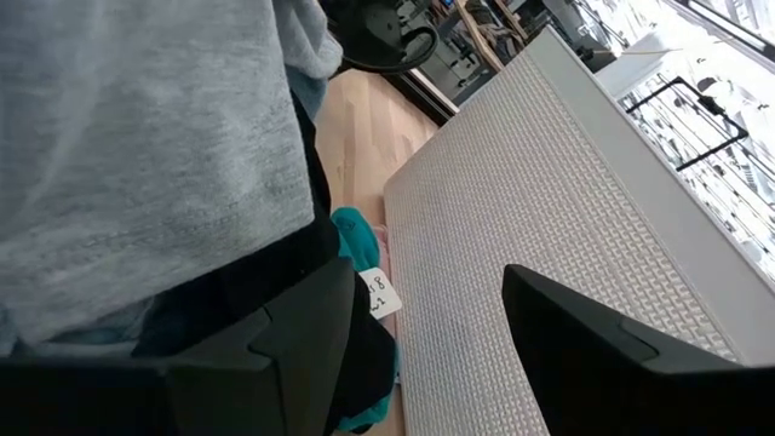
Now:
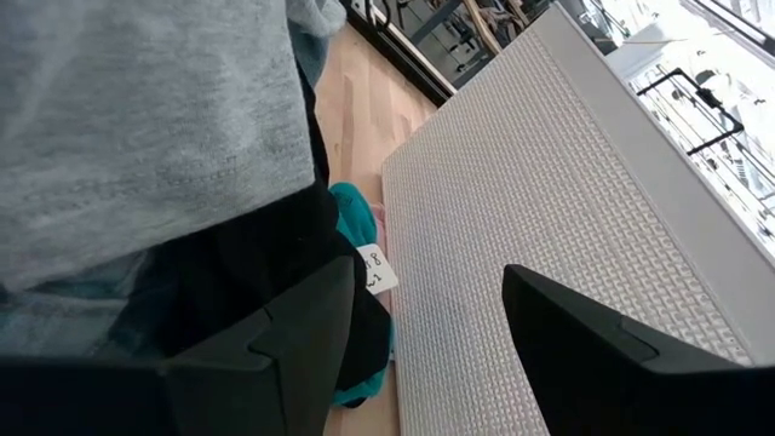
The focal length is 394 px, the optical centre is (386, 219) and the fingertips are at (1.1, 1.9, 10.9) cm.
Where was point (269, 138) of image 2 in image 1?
[269, 181]
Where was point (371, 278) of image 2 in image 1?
[374, 302]
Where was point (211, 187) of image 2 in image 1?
[214, 232]
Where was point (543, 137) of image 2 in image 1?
[540, 158]
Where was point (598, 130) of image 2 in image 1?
[593, 151]
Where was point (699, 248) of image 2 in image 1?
[696, 269]
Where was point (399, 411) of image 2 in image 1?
[405, 433]
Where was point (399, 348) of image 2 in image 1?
[404, 371]
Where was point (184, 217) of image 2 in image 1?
[190, 262]
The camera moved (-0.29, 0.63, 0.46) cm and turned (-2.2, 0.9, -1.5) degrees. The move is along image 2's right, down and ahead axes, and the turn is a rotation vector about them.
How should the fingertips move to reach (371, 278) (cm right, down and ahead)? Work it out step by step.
Match in image 1: (374, 302)
Lens distortion: small
Corrected for the turn = (374, 302) rotated by (2.2, -0.9, 1.5) degrees = (366, 286)
Shift in y = 286 − 278 = 8 px, too small to triangulate
Depth by eye ≈ 26.0 cm
Right of the camera = (x − centre x) × depth / focal length = (371 − 386) × 26.0 / 394 = -1.0 cm
Down from the camera = (y − centre y) × depth / focal length = (278 − 219) × 26.0 / 394 = 3.9 cm
From the fingertips = (right, down, depth) − fingertips = (-1.0, 3.9, 26.0) − (1.1, 1.9, 10.9) = (-2.1, 2.0, 15.1) cm
Between the fingers? no
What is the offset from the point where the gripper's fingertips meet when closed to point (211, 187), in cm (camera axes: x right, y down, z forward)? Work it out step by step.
Match in image 1: (214, 232)
Lens distortion: small
Corrected for the turn = (214, 232) rotated by (2.2, -0.9, 1.5) degrees = (207, 212)
Shift in y = 212 − 187 = 25 px
Pixels from centre = 212 − 219 = -7 px
Depth = (focal length × move down − pixels from centre × move ahead) / shift = (394 × 0.63 − (-7) × 0.46) / 25 = (248.22 − (-3.22)) / 25 = 251.44 / 25 = 10.1 cm
Right of the camera = (x − centre x) × depth / focal length = (211 − 386) × 10.1 / 394 = -4.5 cm
Down from the camera = (y − centre y) × depth / focal length = (187 − 219) × 10.1 / 394 = -0.8 cm
From the fingertips = (right, down, depth) − fingertips = (-4.5, -0.8, 10.1) − (1.1, 1.9, 10.9) = (-5.6, -2.7, -0.8) cm
Between the fingers? no
